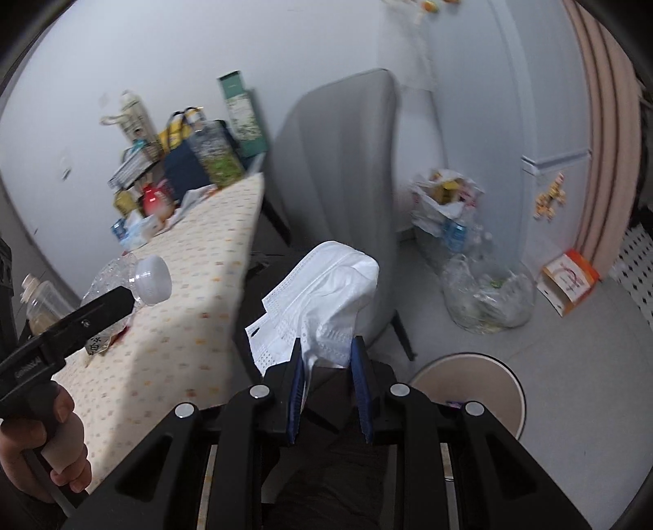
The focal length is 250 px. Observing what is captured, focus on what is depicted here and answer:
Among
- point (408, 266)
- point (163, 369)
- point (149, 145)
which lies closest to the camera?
point (163, 369)

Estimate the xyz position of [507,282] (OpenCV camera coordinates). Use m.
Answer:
(0.578, 0.010, 0.652)

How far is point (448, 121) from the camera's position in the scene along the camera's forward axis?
77.9 cm

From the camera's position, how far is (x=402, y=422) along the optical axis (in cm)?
6.3

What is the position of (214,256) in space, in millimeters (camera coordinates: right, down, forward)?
(-155, -32, 322)

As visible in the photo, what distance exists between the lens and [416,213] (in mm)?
986

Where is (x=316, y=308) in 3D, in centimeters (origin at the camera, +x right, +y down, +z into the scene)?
(-0.5, 1.4, 12.1)

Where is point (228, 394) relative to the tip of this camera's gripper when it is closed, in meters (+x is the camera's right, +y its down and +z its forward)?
(-0.099, 0.079, 0.090)

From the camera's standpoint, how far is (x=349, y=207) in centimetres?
58.3

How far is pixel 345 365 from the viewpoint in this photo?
125mm

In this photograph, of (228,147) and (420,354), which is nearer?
(228,147)

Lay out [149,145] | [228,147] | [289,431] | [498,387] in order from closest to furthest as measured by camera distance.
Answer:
[289,431], [498,387], [228,147], [149,145]

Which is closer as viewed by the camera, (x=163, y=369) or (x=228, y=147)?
(x=163, y=369)

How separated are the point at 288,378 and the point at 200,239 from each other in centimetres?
38.4

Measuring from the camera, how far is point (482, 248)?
0.85 meters

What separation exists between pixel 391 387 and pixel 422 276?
1109 mm

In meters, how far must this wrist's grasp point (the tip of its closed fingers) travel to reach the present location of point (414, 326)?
0.90

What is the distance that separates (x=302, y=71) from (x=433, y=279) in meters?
1.04

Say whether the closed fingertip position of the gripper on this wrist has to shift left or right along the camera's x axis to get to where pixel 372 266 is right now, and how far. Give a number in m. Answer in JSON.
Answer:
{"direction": "right", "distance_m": 0.023}

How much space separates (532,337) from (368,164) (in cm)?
88.5

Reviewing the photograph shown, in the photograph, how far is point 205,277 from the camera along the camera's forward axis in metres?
0.29

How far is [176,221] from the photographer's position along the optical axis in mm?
556

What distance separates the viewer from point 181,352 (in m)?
0.21

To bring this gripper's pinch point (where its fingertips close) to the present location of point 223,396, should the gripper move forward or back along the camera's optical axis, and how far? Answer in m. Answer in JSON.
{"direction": "forward", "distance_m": 0.079}

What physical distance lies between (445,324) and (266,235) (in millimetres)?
911

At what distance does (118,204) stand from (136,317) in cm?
73.6

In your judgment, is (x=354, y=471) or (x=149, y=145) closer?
(x=354, y=471)
